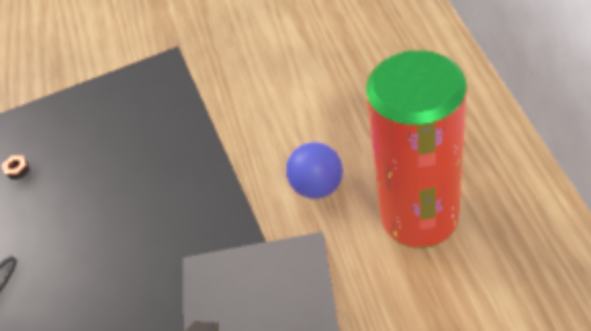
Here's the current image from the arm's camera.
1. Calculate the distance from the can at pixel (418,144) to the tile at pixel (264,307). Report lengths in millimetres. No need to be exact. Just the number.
154
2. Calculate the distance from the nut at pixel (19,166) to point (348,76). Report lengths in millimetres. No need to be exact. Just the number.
262
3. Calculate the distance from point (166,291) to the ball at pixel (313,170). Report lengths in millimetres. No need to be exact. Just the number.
126
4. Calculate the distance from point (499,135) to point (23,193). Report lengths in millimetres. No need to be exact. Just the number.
358
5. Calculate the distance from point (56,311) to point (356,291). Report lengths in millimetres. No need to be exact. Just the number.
200
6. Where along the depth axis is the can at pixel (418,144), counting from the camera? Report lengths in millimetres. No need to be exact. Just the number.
344
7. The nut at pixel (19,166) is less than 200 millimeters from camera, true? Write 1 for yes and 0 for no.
0
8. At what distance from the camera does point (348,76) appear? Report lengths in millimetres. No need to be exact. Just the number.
540
